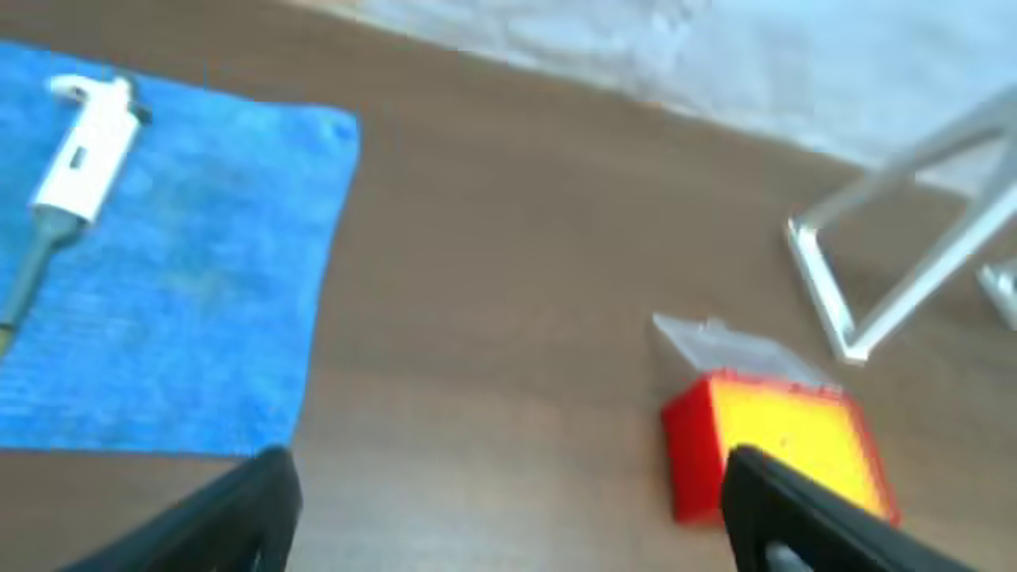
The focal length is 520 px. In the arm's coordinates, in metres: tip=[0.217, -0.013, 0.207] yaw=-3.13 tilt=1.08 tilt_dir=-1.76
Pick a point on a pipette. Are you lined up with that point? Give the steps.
Pipette: pixel (80, 151)
Going straight down, the gripper lands at: (371, 564)
Gap right in the picture: about -0.232 m
Gap up in the picture: about 0.225 m
Picture right, in the arm's axes = (cos(yaw), sin(yaw)) = (cos(-3.13), sin(-3.13)) = (-1.000, -0.012)
Picture up, in the arm's axes = (-sin(yaw), cos(yaw)) = (0.012, -1.000)
Move = gap right * picture right + gap up * picture up = -0.232 * (-1.000, -0.012) + 0.225 * (0.012, -1.000) = (0.235, -0.222) m
New position = tip + move = (0.217, -0.013) + (0.235, -0.222) = (0.452, -0.235) m
Distance to move = sqrt(0.235^2 + (-0.222)^2) = 0.323 m
Lined up (within 0.02 m)? 0.323 >= 0.02, so no
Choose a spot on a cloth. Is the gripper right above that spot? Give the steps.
Cloth: pixel (189, 302)
Going straight down, the gripper lands at: (371, 564)
Gap right in the picture: about -0.137 m
Gap up in the picture: about 0.138 m
Picture right, in the arm's axes = (cos(yaw), sin(yaw)) = (cos(-3.13), sin(-3.13)) = (-1.000, -0.012)
Picture up, in the arm's axes = (-sin(yaw), cos(yaw)) = (0.012, -1.000)
Move = gap right * picture right + gap up * picture up = -0.137 * (-1.000, -0.012) + 0.138 * (0.012, -1.000) = (0.139, -0.136) m
New position = tip + move = (0.217, -0.013) + (0.139, -0.136) = (0.356, -0.149) m
Distance to move = sqrt(0.139^2 + (-0.136)^2) = 0.194 m
Lined up (within 0.02 m)? 0.194 >= 0.02, so no
